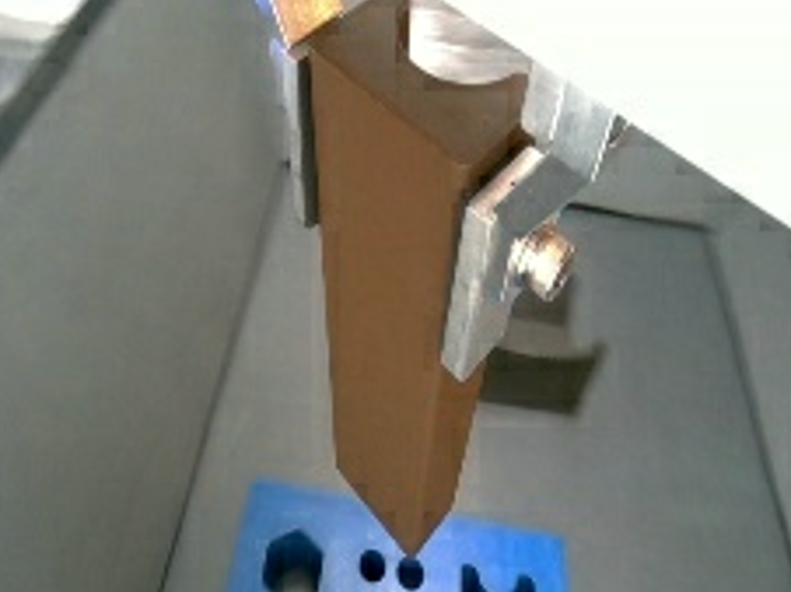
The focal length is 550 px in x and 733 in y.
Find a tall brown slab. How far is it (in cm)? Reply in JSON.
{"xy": [404, 152], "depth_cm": 11.9}
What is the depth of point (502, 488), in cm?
46.6
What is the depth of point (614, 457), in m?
0.484
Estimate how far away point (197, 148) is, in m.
0.545
